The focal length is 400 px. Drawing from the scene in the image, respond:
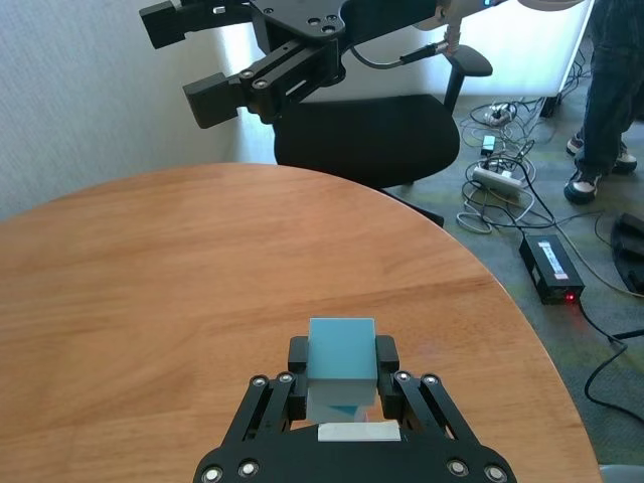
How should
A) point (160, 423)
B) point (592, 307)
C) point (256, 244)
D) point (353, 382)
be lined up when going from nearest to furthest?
point (353, 382) → point (160, 423) → point (256, 244) → point (592, 307)

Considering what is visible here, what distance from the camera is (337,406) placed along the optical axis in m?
0.18

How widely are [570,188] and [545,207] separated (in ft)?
0.45

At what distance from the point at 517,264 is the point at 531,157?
689 millimetres

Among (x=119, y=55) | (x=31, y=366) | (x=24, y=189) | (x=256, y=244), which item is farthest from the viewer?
(x=119, y=55)

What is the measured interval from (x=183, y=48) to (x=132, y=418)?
0.90 m

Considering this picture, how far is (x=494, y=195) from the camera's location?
155.4 cm

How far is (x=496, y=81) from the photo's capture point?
51.47 inches

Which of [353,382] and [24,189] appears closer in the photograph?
[353,382]

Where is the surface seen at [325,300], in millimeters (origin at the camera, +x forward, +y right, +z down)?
(314, 6, 43)

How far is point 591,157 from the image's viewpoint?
1.48 m

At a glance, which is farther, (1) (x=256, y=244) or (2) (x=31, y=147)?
(2) (x=31, y=147)

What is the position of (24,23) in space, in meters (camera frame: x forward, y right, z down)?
(0.516, -0.386, -0.292)

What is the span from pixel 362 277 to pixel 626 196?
1644mm

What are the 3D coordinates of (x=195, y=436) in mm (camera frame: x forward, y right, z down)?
(246, -76, 119)

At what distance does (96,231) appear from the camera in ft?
1.32

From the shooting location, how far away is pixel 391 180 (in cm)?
111.1

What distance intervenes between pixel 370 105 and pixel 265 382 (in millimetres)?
1257

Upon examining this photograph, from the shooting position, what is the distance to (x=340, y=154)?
1.10 m

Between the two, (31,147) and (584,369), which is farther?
(584,369)

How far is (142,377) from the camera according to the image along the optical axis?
0.913 feet

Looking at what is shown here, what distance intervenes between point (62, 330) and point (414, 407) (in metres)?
0.30

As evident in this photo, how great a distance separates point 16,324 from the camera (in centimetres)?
32.4
